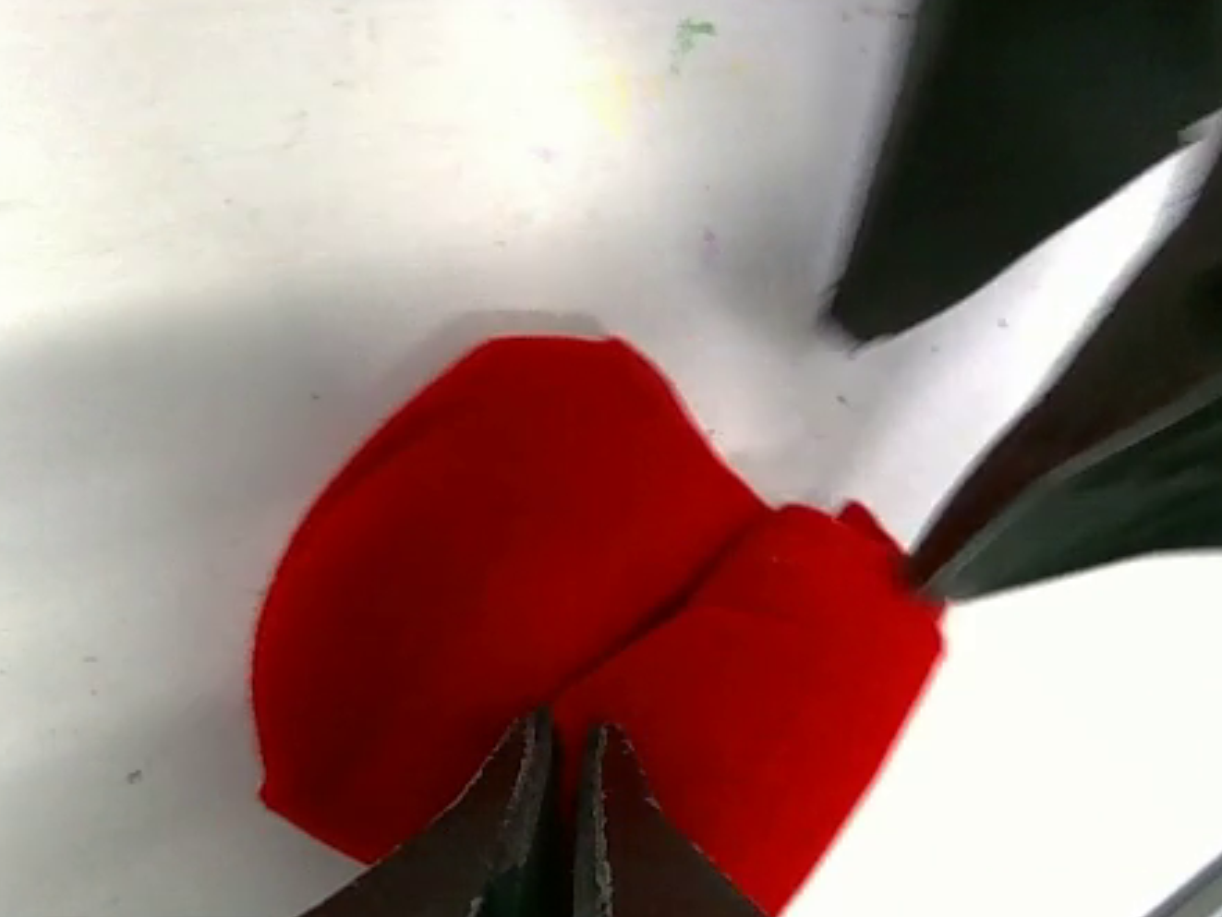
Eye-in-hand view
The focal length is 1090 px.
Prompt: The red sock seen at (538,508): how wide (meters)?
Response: approximately 0.042 meters

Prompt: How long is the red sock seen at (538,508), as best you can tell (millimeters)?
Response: approximately 76 millimeters

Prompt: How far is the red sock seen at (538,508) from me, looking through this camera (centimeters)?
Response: approximately 15.0 centimeters

